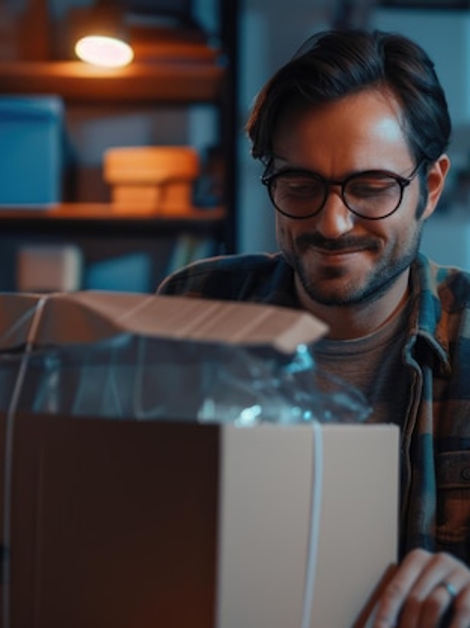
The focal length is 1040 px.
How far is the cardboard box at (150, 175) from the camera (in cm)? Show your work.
Endpoints: (103, 172), (198, 172)
Physical size ≈ 26.5 cm
Apparent size = 198 − 103 = 95 px
Depth = focal length × physical size ÷ apparent size = 1040 × 26.5 ÷ 95 = 290.1 cm
